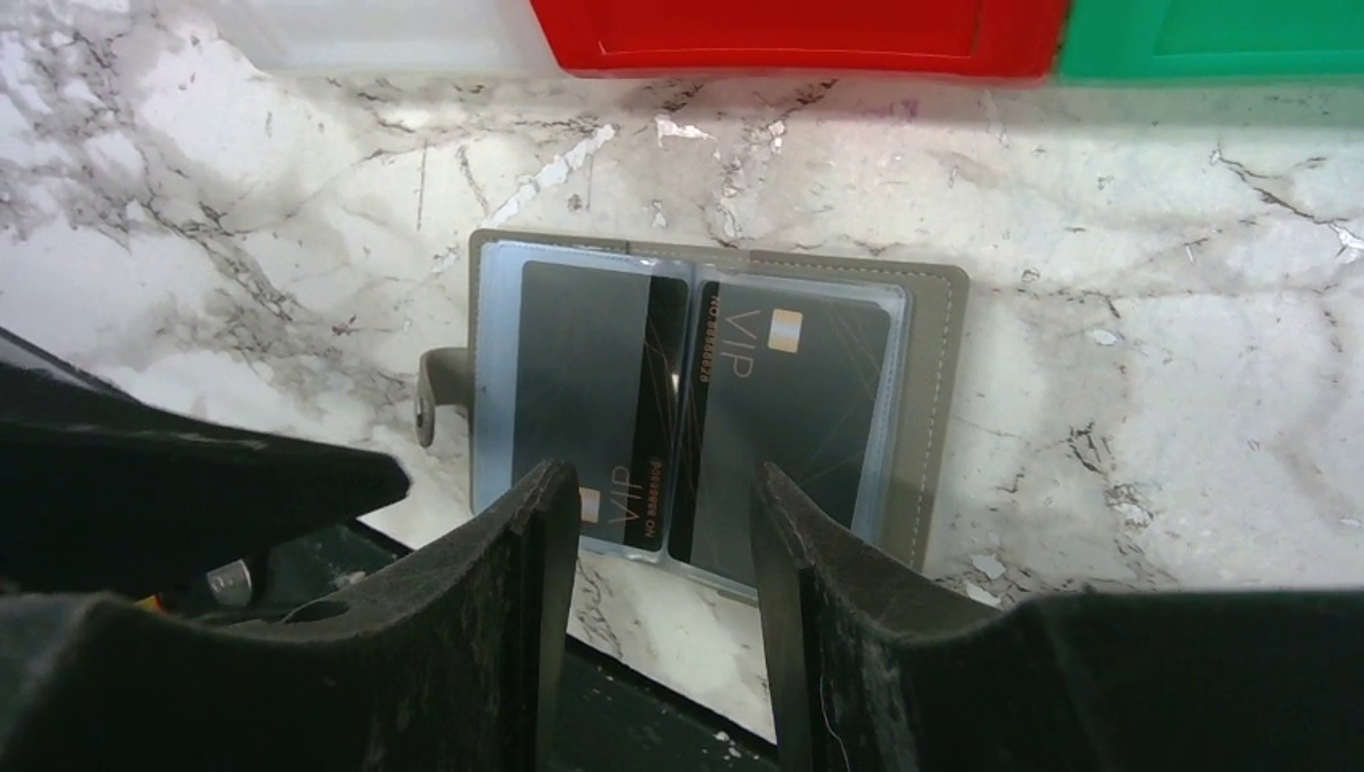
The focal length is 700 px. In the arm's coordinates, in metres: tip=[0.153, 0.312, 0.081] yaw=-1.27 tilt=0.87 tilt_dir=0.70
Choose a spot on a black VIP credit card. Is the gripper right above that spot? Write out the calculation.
Black VIP credit card: at (788, 354)
Where the gripper would land: (748, 440)
Error right in the image ≈ 0.012 m
Error up in the image ≈ 0.024 m
Image right, in the arm's axes = (cos(yaw), sin(yaw)) = (cos(-1.27), sin(-1.27)) = (0.296, -0.955)
Image up, in the arm's axes = (-sin(yaw), cos(yaw)) = (0.955, 0.296)
Move = error right × image right + error up × image up = 0.012 × (0.296, -0.955) + 0.024 × (0.955, 0.296) = (0.026, -0.004) m
Target = tip + move = (0.153, 0.312) + (0.026, -0.004) = (0.179, 0.308) m
Length of the move = √(0.026² + (-0.004)²) = 0.026 m
Lined up (within 0.02 m)? 0.026 ≥ 0.02, so no
